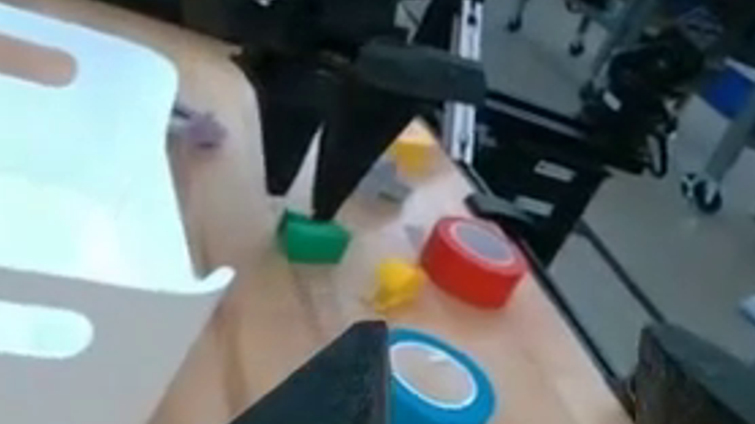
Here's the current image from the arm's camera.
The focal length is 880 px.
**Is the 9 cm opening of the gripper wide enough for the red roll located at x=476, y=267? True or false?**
True

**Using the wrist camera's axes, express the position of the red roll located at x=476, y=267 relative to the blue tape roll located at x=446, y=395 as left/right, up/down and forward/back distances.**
2.1 cm right; 4.5 cm up; 13.2 cm forward

